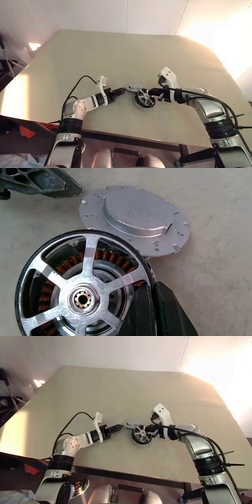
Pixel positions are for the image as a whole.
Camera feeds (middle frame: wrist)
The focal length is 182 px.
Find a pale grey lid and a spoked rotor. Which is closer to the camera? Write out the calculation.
Pale grey lid: at (134, 216), depth ~ 14.3 cm
Spoked rotor: at (81, 298), depth ~ 9.4 cm
Depths: 9.4 < 14.3
Answer: spoked rotor
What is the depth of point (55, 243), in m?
0.10
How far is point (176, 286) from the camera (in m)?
0.15
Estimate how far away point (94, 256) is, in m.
0.10
